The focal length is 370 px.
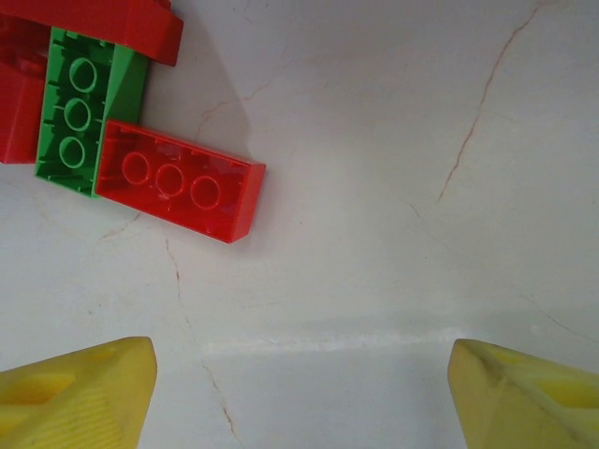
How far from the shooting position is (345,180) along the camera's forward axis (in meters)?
0.149

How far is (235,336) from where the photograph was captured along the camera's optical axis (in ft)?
0.569

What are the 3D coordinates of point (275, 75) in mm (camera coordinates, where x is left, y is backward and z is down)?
(9, -149, -61)

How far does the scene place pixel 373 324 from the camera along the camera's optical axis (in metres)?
0.155

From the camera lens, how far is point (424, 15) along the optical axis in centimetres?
13.2

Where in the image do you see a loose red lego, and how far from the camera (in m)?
[179, 192], 0.144 m

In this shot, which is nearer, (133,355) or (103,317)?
(133,355)

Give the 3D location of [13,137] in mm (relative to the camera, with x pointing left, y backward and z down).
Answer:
(116, -149, -36)

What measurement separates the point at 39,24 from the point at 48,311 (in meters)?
0.143

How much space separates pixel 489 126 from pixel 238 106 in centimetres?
9.8

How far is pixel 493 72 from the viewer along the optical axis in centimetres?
12.9

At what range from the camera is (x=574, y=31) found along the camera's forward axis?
122 millimetres

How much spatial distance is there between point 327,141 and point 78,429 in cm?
12.0

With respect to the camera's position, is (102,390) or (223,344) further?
(223,344)

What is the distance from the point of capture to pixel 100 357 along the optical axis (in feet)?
0.256

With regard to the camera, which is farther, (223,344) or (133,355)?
(223,344)

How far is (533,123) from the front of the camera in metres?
0.129

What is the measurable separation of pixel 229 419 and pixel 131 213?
0.113 meters
